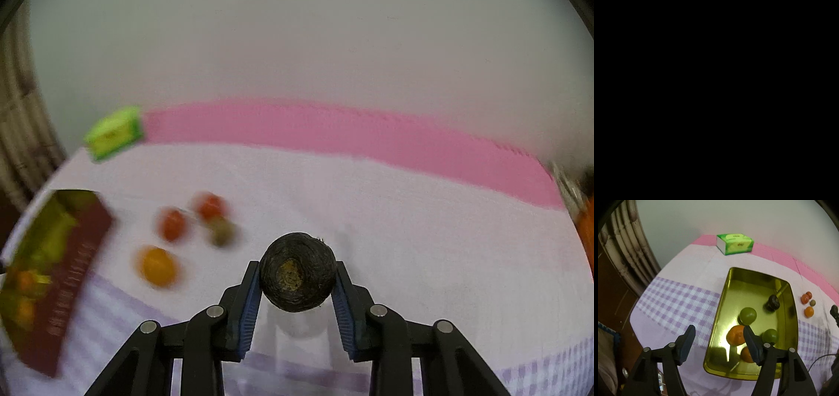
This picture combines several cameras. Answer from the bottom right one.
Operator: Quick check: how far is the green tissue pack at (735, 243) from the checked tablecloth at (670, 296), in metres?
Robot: 0.287 m.
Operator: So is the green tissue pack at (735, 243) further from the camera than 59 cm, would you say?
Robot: Nope.
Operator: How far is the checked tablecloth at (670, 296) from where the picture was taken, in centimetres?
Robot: 23.5 cm.
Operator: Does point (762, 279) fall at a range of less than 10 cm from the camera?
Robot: Nope.
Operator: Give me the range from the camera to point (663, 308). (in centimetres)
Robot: 21.7 cm.
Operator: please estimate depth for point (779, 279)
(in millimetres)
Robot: 205 mm.
